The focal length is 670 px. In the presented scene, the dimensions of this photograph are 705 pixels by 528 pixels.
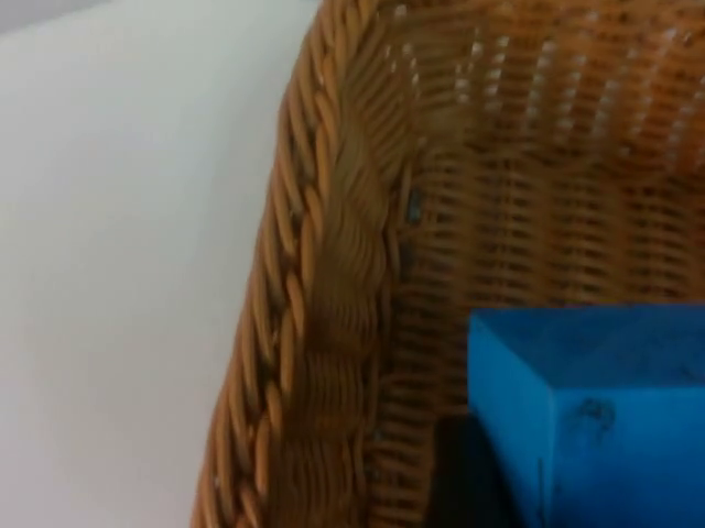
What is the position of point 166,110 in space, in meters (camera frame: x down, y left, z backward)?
(-0.057, 0.066, -0.234)

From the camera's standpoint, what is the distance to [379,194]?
198mm

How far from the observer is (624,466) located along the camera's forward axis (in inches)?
3.22

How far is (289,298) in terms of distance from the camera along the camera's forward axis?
14.7 centimetres

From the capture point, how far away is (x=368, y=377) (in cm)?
19.0

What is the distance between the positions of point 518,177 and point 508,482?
5.42 inches

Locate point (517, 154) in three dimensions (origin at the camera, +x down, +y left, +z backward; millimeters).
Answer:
(-39, -51, -218)

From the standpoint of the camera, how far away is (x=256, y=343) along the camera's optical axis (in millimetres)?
143

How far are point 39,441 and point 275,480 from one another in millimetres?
98

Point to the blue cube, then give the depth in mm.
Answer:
[589,402], 80 mm

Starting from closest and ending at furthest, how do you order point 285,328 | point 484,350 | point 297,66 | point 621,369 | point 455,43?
point 621,369, point 484,350, point 285,328, point 297,66, point 455,43

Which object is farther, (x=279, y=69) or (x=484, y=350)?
(x=279, y=69)

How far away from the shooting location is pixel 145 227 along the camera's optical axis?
22.0 cm

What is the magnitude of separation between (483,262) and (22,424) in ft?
0.475

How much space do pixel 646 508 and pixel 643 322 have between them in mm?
35

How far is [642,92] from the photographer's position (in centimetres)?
19.6

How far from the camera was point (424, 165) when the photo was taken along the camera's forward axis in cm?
21.5

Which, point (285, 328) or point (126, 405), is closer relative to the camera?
point (285, 328)
